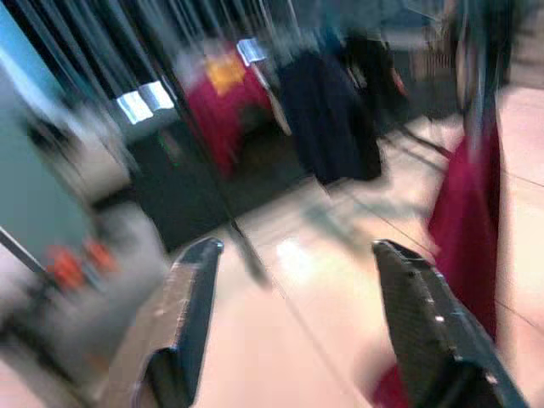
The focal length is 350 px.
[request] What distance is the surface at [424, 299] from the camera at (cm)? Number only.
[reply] 8.0
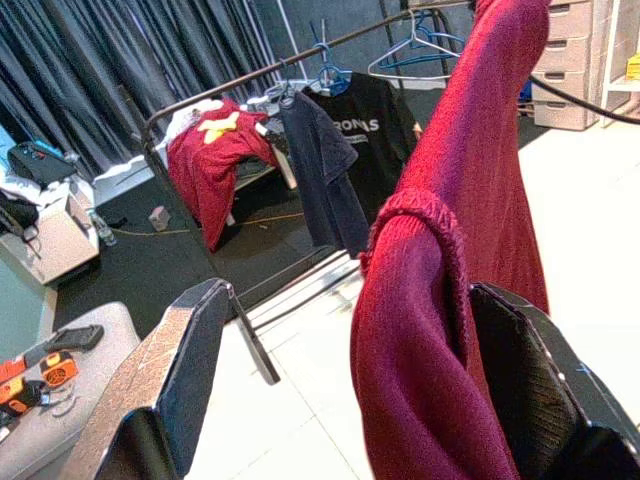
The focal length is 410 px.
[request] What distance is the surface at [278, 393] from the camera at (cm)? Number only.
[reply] 121.3
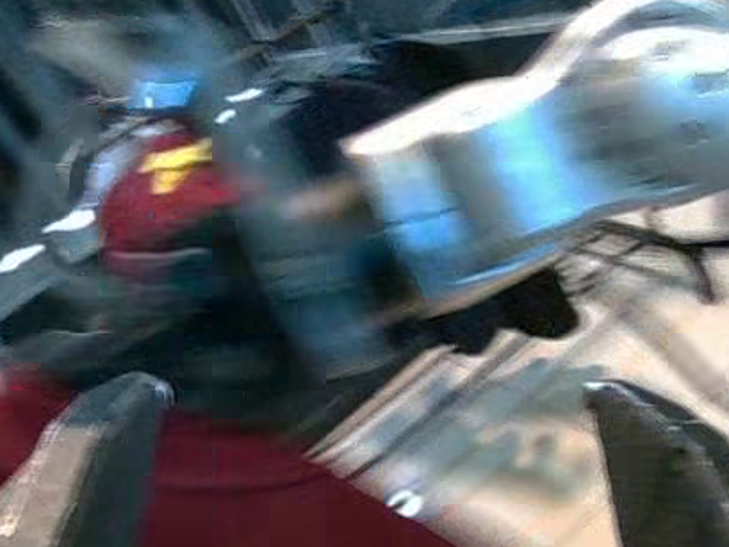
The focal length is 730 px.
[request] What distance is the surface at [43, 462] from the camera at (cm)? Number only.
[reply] 8.0
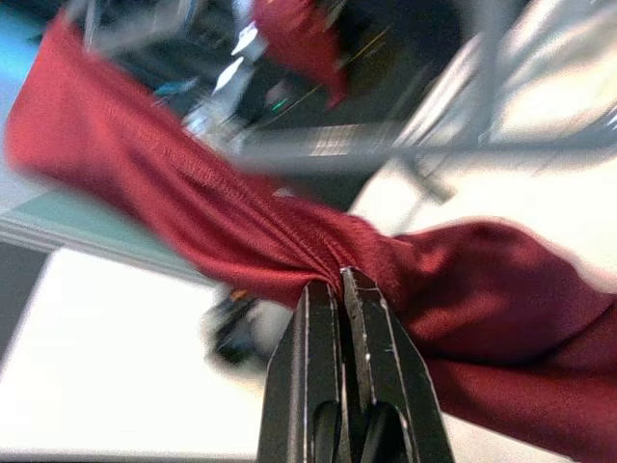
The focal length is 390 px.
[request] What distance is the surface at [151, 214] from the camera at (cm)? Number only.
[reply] 12.8
